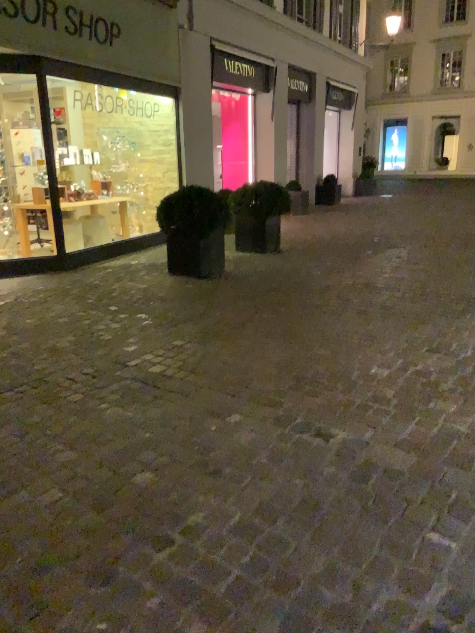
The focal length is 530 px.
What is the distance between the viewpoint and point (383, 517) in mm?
2037

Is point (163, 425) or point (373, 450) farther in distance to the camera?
point (163, 425)

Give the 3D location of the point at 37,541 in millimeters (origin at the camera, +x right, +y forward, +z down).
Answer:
(-734, 1935, 855)

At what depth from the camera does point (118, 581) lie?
174 centimetres

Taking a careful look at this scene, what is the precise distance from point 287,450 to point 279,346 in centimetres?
141

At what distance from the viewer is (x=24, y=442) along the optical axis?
8.68ft

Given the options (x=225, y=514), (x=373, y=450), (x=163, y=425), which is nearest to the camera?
(x=225, y=514)

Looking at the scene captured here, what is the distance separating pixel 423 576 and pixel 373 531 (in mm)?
250

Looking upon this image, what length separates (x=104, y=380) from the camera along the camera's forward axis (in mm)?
3359

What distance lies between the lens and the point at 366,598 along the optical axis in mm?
1663

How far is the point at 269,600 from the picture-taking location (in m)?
1.65

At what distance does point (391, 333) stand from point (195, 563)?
2690 mm

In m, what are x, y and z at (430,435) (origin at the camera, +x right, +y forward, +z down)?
(0.96, 2.61, 0.62)

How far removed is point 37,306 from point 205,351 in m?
2.06

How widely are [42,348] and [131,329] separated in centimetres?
73

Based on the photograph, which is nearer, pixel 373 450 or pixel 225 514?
pixel 225 514

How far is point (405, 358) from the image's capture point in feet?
11.7

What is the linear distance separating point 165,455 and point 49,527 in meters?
0.63

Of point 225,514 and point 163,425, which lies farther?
point 163,425

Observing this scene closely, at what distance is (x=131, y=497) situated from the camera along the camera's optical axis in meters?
2.17

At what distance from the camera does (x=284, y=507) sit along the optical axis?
209cm

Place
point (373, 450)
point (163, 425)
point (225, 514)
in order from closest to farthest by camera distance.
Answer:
point (225, 514)
point (373, 450)
point (163, 425)

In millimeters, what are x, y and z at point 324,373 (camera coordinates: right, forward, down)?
(560, 3357, 408)
